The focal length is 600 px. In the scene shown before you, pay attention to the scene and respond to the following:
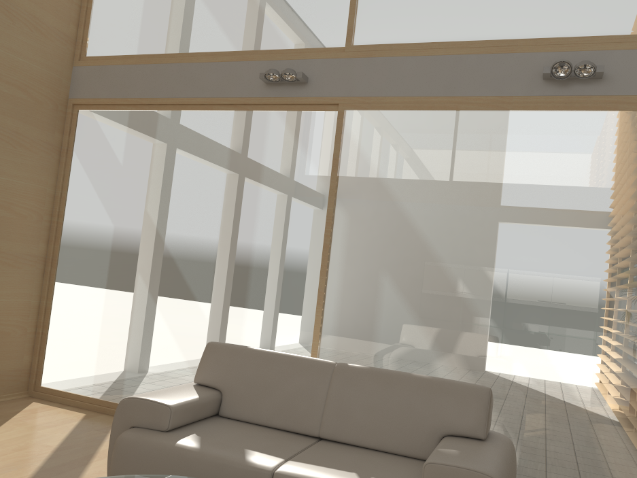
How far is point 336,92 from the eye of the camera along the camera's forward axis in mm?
4573

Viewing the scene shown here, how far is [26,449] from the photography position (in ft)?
12.8

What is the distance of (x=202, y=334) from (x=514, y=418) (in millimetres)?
2401

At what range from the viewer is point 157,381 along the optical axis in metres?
4.90

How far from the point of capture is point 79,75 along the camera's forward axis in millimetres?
5477

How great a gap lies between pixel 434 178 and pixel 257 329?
5.72 ft

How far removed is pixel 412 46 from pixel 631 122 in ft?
5.11

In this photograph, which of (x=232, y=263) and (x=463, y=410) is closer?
(x=463, y=410)

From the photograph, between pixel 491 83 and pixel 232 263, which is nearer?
pixel 491 83

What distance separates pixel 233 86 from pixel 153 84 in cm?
78

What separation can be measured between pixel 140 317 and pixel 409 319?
2274 mm

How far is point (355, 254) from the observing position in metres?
4.40

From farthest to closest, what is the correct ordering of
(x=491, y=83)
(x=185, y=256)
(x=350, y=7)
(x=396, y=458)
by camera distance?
1. (x=185, y=256)
2. (x=350, y=7)
3. (x=491, y=83)
4. (x=396, y=458)

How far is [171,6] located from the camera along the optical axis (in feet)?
17.2

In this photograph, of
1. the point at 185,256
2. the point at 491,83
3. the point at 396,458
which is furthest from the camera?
the point at 185,256

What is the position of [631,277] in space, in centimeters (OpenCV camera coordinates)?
(194, 24, 376)

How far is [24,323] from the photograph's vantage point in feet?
17.1

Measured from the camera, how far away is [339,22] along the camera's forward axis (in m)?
4.65

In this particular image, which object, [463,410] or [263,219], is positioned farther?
[263,219]

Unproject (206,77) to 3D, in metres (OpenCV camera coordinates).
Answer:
(-0.93, -1.34, 5.00)

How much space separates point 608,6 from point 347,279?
2.51m

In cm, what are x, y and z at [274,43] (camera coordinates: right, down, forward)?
(-35, -156, 484)

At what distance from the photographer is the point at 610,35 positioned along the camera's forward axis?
3.94 meters
